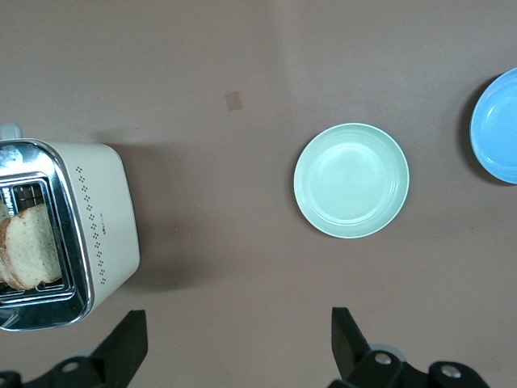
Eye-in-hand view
Prompt: With the picture turned half a revolution, where would the slice located at (29, 258) lie relative to the gripper, right or left?
Response: right

Prompt: Would the slice located at (29, 258) have a smaller row number than the toaster located at (77, 179) in an image array where row 0 is the top?
Response: no

Prompt: With y measured upward from the image's bottom edge, is the y of the slice located at (29, 258) greater than the y of the toaster located at (77, 179)?
Response: no

